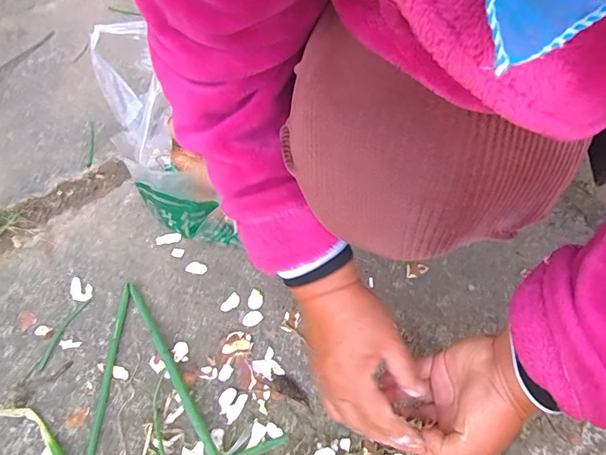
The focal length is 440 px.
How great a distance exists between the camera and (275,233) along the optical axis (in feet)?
1.12

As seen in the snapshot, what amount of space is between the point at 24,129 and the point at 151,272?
364mm

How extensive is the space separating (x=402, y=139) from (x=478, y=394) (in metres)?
0.23

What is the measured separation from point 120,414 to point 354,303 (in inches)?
12.28

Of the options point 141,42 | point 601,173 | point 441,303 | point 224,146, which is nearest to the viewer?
point 601,173

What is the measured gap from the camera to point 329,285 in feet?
1.16

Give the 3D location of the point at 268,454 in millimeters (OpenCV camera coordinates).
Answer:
(-36, 233, 452)

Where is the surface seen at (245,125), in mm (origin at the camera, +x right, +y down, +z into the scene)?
(-41, -72, 311)

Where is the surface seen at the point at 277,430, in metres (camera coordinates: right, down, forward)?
(-0.027, 0.214, 0.464)

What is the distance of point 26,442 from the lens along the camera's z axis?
1.565ft

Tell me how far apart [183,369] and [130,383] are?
0.06 metres

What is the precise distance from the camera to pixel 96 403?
48.7 centimetres

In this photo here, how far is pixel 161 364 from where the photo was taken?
50.8cm

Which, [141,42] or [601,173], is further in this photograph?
[141,42]

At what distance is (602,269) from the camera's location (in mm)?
256

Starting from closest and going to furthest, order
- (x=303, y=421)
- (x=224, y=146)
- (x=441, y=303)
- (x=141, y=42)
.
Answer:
1. (x=224, y=146)
2. (x=303, y=421)
3. (x=441, y=303)
4. (x=141, y=42)

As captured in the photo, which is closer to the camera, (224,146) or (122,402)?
(224,146)

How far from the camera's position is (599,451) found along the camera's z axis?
434mm

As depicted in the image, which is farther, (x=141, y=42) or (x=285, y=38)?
(x=141, y=42)

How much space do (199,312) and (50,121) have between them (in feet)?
1.42

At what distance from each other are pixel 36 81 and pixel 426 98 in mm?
801

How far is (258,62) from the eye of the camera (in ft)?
0.90

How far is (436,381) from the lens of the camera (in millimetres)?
396
